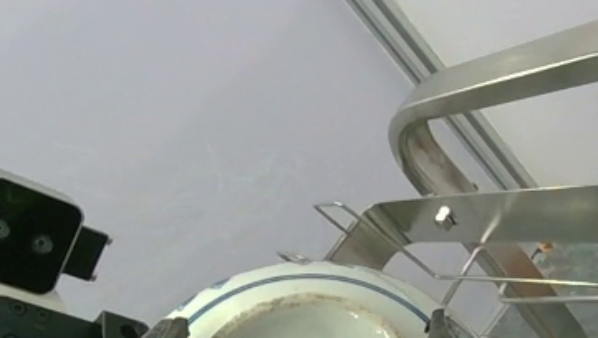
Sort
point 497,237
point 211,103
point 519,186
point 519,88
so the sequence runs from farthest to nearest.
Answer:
1. point 519,186
2. point 211,103
3. point 497,237
4. point 519,88

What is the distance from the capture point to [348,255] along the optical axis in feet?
1.15

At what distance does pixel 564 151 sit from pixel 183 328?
0.73 meters

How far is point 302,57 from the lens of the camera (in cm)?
78.9

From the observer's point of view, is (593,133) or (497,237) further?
(593,133)

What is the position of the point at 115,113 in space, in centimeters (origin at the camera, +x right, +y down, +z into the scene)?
(-17.9, -5.3, 71.6)

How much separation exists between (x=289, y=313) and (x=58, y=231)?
178mm

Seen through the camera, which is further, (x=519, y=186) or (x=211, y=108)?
(x=519, y=186)

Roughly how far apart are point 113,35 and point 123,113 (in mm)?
74

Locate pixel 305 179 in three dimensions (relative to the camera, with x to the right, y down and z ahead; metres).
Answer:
(0.008, 0.013, 0.794)

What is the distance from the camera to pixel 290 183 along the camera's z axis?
788mm

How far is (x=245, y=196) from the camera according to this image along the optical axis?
76.8 centimetres

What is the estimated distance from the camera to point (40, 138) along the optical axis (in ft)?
2.27

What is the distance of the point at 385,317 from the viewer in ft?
0.50

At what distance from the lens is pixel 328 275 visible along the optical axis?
16.5 cm

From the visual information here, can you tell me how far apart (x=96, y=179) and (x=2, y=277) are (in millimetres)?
427

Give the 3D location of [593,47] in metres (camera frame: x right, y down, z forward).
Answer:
(0.086, -0.035, 0.210)

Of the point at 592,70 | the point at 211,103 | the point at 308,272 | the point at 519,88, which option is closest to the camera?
the point at 308,272

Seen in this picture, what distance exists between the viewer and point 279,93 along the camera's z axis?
2.559 feet

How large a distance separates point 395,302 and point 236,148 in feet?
2.01

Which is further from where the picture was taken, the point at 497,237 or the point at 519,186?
the point at 519,186

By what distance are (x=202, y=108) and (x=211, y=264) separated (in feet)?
0.53

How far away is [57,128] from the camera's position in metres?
0.69
